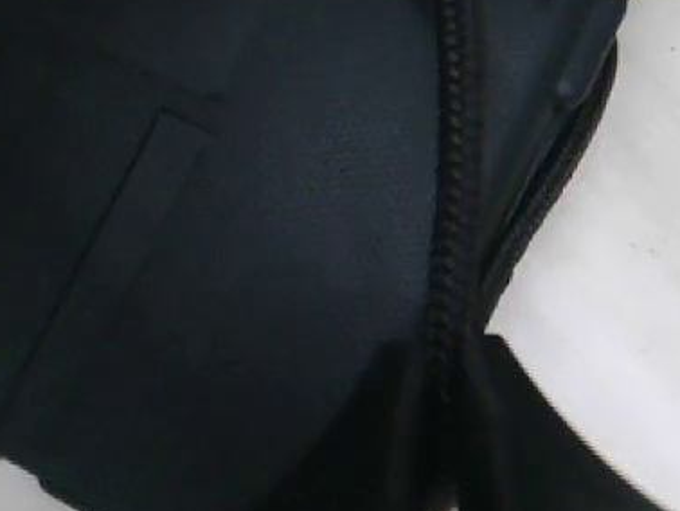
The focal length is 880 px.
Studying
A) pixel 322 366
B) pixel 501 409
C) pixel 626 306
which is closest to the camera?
pixel 501 409

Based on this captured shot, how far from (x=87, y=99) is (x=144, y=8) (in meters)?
0.023

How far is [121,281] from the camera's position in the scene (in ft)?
0.602

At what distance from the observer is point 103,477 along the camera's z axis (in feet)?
0.603

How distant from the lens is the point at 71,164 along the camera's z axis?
0.187m

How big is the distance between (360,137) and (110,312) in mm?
61

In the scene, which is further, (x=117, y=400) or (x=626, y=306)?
(x=626, y=306)

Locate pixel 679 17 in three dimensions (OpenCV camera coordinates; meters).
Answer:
(0.095, -0.067, 0.240)

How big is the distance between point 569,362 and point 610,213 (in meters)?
0.042

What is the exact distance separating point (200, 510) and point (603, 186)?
5.21 inches

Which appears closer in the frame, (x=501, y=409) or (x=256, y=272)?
(x=501, y=409)

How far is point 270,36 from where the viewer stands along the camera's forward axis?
186mm

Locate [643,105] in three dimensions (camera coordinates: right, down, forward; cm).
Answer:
(8.4, -4.1, 23.8)

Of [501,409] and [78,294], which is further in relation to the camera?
[78,294]

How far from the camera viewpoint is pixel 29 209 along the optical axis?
0.614 feet

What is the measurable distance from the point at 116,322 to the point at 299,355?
3.7cm

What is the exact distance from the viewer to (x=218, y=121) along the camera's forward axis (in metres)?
0.185

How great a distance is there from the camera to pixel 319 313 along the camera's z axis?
0.180 meters

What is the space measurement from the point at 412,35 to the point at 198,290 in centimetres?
6.9

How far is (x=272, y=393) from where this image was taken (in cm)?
18.0

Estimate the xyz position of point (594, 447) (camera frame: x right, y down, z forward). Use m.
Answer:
(0.066, 0.049, 0.228)

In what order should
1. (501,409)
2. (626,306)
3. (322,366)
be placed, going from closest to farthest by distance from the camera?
(501,409) → (322,366) → (626,306)

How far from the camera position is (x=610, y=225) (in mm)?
235
